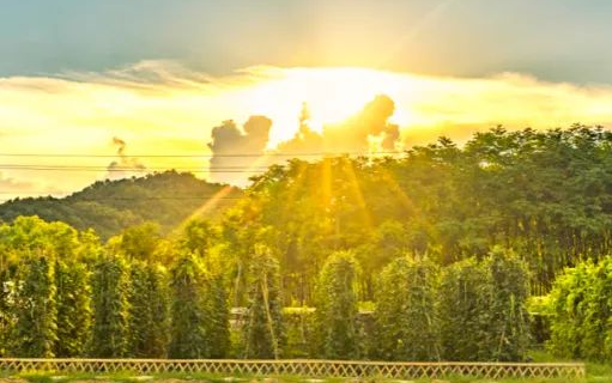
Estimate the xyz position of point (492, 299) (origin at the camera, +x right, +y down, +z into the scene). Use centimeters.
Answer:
(568, 328, 2695)

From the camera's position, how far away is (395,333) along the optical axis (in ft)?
91.2

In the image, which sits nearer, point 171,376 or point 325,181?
point 171,376

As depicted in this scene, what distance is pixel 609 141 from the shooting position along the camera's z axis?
2598 inches

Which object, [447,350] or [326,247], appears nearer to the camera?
[447,350]

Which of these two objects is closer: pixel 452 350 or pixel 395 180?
pixel 452 350

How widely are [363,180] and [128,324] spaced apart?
128 feet

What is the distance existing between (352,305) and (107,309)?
313 inches

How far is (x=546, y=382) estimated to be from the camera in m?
24.3

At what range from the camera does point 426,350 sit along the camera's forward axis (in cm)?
2716

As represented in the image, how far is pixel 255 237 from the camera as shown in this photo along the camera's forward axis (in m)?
63.3

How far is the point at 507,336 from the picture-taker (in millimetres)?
27223

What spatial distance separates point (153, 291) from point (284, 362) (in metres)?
5.19

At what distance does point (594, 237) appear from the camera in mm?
63332

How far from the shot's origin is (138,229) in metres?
78.6

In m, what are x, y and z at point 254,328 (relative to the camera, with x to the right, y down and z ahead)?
(-1.70, 4.41, 27.89)

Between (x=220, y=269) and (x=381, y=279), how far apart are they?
595cm

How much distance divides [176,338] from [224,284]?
2345mm

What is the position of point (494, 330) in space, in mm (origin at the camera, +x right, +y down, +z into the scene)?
(5713, 4236, 27033)

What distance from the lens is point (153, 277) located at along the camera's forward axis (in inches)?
1128

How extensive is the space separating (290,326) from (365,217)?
3301cm
